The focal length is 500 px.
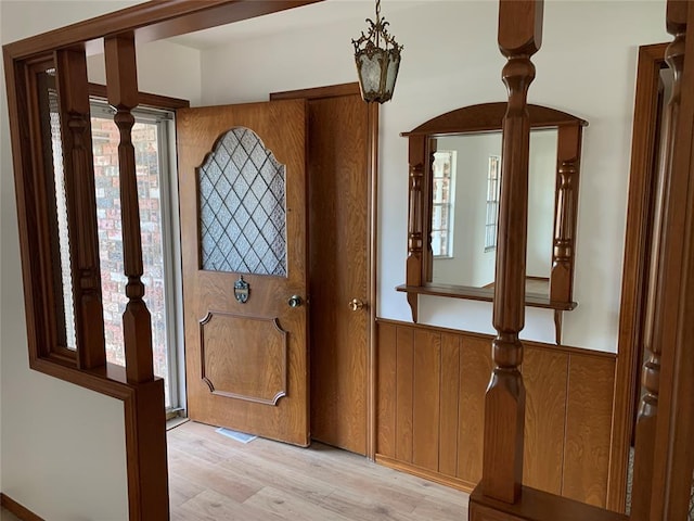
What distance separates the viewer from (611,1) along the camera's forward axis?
2.02 metres

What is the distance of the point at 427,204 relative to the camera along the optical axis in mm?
2523

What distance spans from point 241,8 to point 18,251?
4.93ft

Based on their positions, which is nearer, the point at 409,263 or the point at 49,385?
the point at 49,385

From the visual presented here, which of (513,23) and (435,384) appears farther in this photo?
(435,384)

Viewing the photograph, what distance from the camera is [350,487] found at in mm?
2619

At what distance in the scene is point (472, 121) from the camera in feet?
7.70

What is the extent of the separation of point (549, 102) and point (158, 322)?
267cm

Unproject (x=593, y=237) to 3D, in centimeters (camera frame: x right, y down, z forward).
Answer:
(106, -10, 215)

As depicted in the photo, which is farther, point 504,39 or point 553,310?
point 553,310

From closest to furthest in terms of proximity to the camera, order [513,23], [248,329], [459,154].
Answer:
[513,23]
[459,154]
[248,329]

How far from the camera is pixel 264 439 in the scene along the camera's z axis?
3115 millimetres

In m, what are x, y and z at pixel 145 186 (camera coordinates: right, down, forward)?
(-1.30, -0.48, 3.22)

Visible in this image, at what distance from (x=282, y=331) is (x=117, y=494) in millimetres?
1271

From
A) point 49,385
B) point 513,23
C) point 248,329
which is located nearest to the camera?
point 513,23

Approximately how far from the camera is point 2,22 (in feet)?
6.55

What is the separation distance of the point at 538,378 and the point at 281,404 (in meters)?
1.49

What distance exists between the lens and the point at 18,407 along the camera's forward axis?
7.38 ft

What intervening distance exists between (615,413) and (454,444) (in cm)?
80

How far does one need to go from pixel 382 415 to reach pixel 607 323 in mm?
1280

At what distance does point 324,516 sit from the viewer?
7.84 feet

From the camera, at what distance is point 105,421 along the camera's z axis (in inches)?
72.5

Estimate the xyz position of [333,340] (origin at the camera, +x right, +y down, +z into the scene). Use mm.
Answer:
(-80, 470, 2949)
